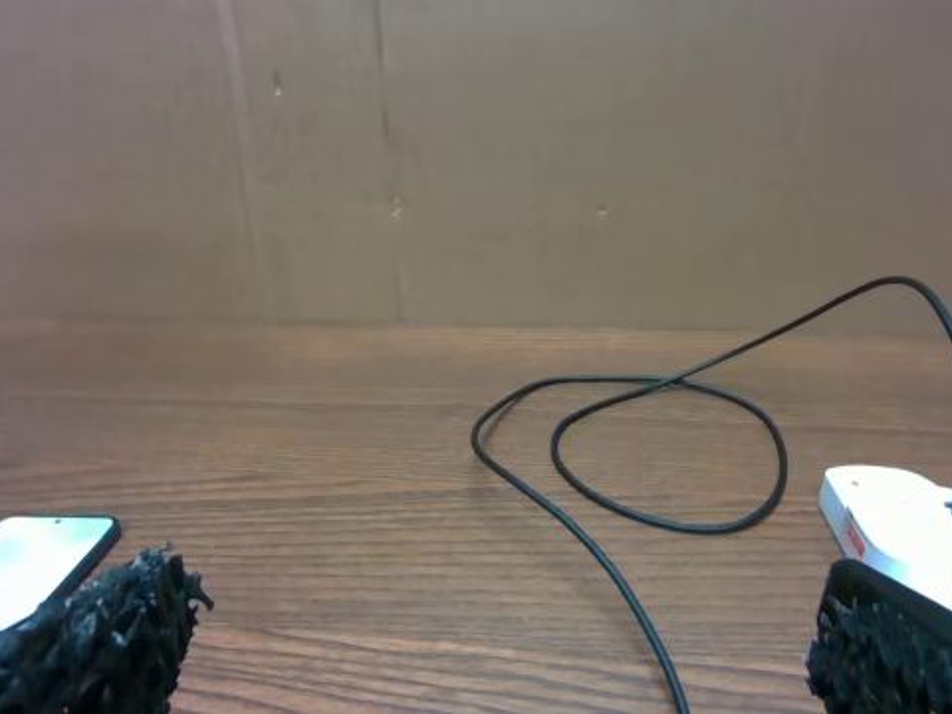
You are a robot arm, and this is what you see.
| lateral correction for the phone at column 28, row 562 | left |
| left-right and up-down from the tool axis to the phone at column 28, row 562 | 10.3 in left and 6.9 in down |
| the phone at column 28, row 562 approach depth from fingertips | 7.6 in |
